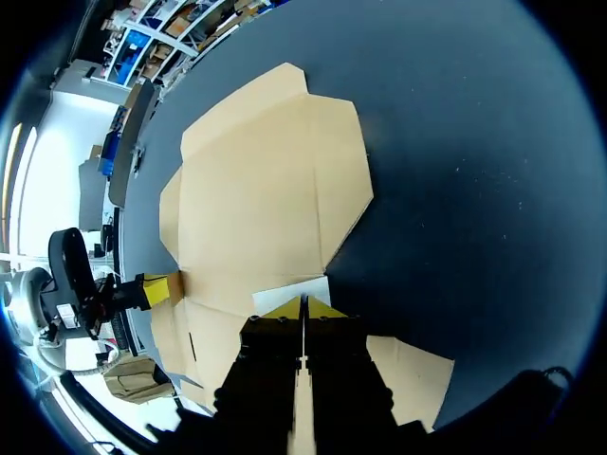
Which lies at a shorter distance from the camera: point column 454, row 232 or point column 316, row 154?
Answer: Point column 454, row 232
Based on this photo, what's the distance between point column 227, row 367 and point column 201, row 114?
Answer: Around 32.1 cm
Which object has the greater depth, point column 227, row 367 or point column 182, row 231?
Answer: Point column 182, row 231
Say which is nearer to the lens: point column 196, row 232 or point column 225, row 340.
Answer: Point column 225, row 340
